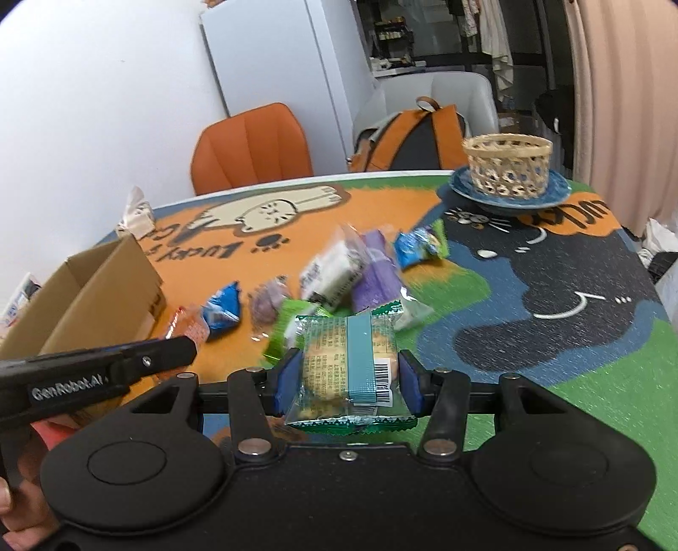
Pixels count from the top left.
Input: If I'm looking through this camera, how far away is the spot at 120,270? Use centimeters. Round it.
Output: 27
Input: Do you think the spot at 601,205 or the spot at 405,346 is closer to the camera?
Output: spot at 405,346
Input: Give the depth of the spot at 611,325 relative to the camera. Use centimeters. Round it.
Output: 18
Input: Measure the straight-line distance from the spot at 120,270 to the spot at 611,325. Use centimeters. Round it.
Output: 45
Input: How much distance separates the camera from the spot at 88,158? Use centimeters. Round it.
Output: 67
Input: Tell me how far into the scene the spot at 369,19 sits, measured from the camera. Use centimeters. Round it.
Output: 222
